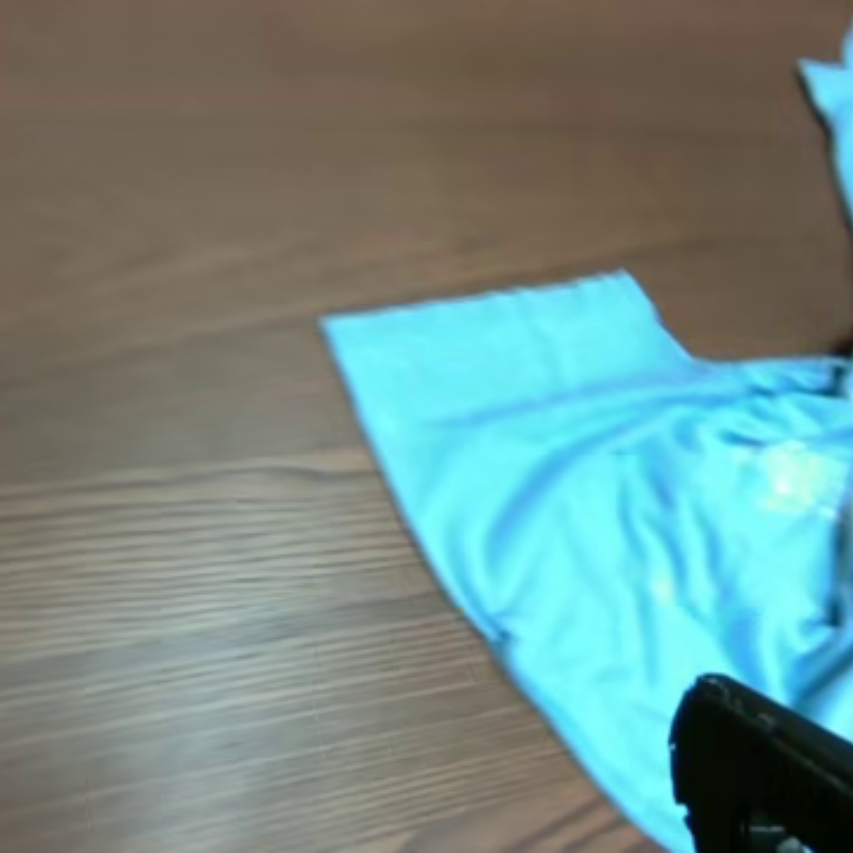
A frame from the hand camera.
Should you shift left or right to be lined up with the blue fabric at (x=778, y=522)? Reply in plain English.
Right, as far as I can tell.
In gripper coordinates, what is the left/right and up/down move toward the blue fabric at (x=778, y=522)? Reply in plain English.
Move 24.7cm right and 15.2cm down.
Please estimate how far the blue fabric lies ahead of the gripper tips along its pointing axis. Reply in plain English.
Looks like 27.4cm.
